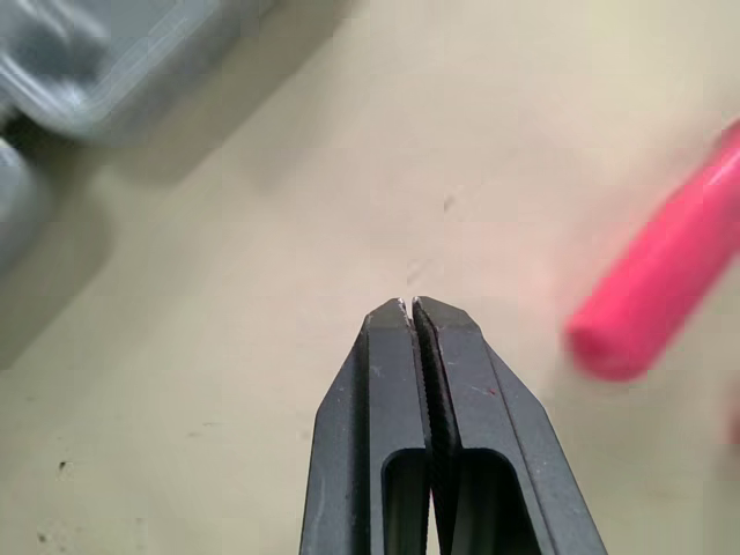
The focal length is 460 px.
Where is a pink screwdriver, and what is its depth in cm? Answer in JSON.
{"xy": [659, 295], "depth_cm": 11.1}
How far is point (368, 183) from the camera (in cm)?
12.7
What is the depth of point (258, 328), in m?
0.123
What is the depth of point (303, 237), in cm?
12.6
